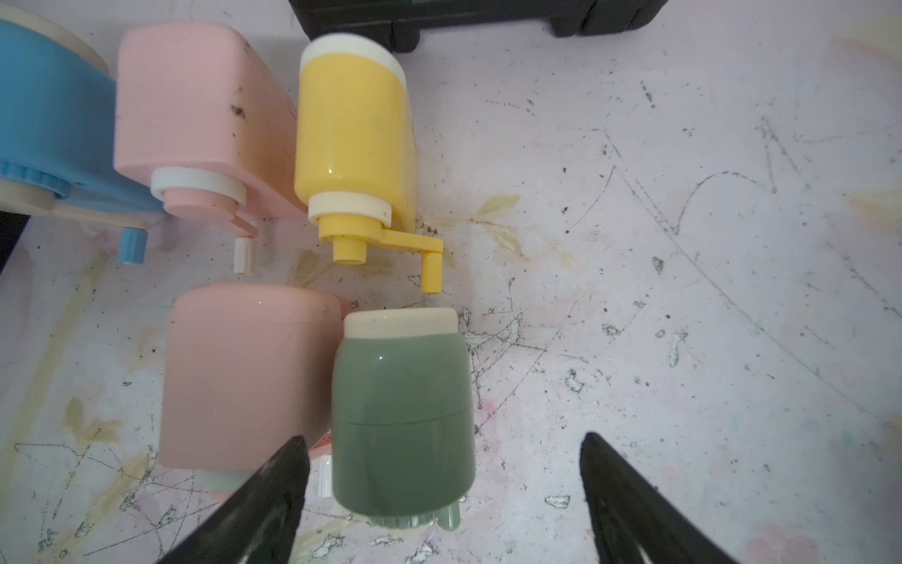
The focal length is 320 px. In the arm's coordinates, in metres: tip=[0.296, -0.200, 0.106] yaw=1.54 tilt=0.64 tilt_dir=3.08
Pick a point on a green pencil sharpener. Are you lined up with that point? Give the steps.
Green pencil sharpener: at (404, 415)
Where the gripper would land if lowered straight down: (444, 436)
Error right in the image ≈ -0.013 m
Error up in the image ≈ 0.008 m
Image right, in the arm's axes = (cos(yaw), sin(yaw)) = (cos(1.54), sin(1.54)) = (0.031, 1.000)
Image up, in the arm's axes = (-sin(yaw), cos(yaw)) = (-1.000, 0.031)
Move = error right * image right + error up * image up = -0.013 * (0.031, 1.000) + 0.008 * (-1.000, 0.031) = (-0.008, -0.013) m
Goal = tip + move = (0.296, -0.200) + (-0.008, -0.013) = (0.288, -0.213) m
Distance to move = sqrt((-0.008)^2 + (-0.013)^2) = 0.015 m
Lined up (within 0.02 m)? 0.015 < 0.02, so yes
